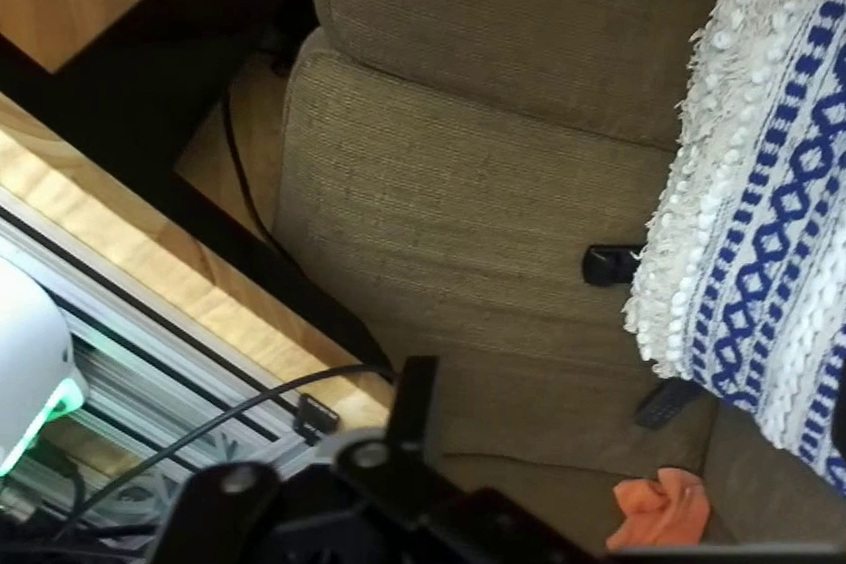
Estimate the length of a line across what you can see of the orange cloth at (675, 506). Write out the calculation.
Physical span ≈ 13.9 cm
Endpoints: (621, 510), (709, 504)
Span in pixels = sqrt((709 - 621)^2 + (510 - 504)^2) = 88 px
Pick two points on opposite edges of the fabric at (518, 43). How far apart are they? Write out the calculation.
Physical span ≈ 33.5 cm
Endpoints: (334, 43), (688, 43)
Span in pixels = 688 - 334 = 354 px
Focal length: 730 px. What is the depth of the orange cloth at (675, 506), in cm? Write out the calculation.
Distance = focal length * physical span / span in pixels = 730 * 13.9 / 88 = 115.3 cm
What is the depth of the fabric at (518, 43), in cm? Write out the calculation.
Distance = focal length * physical span / span in pixels = 730 * 33.5 / 354 = 69.1 cm
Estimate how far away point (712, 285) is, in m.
0.72
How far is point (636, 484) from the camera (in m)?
1.16
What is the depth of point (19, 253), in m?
0.45
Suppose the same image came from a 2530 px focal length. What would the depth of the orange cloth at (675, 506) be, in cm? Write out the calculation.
Distance = focal length * physical span / span in pixels = 2530 * 13.9 / 88 = 399.6 cm
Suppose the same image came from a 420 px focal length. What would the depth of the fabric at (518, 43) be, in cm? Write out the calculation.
Distance = focal length * physical span / span in pixels = 420 * 33.5 / 354 = 39.7 cm
